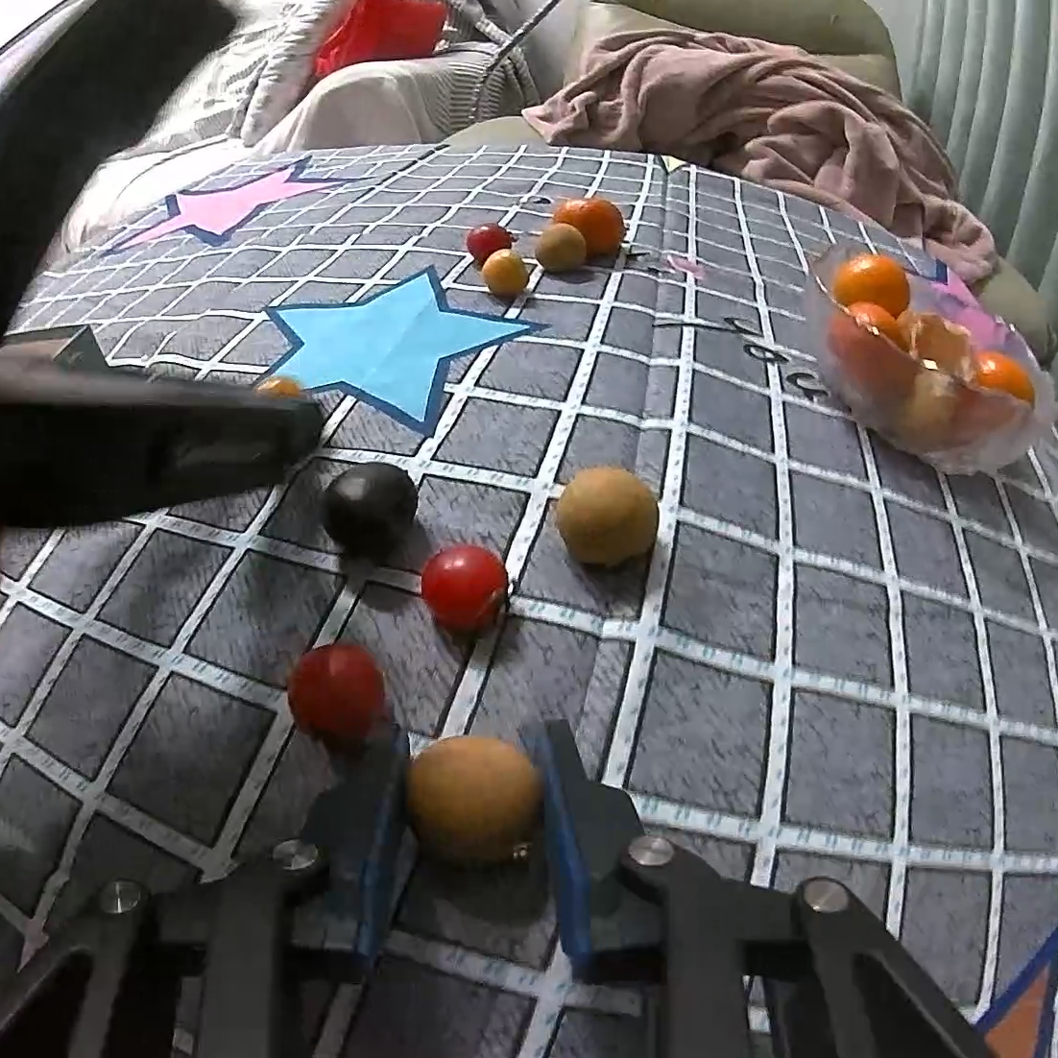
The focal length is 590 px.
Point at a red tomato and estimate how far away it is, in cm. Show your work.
Location: (338, 689)
Endpoints: (303, 731), (375, 659)
Size in pixels = sqrt((375 - 303)^2 + (731 - 659)^2) = 102 px
True size: about 2.3 cm
Distance from the camera = focal length * true size / size in pixels = 590 * 2.3 / 102 = 13.3 cm
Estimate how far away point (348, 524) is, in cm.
15.1
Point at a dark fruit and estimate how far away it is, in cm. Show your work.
Location: (369, 505)
Endpoints: (360, 558), (376, 462)
Size in pixels = sqrt((376 - 360)^2 + (558 - 462)^2) = 97 px
True size: about 2.6 cm
Distance from the camera = focal length * true size / size in pixels = 590 * 2.6 / 97 = 15.8 cm
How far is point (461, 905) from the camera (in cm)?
10.9
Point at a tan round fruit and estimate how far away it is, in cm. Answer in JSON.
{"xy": [473, 799], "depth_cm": 10.0}
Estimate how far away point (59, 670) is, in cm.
14.4
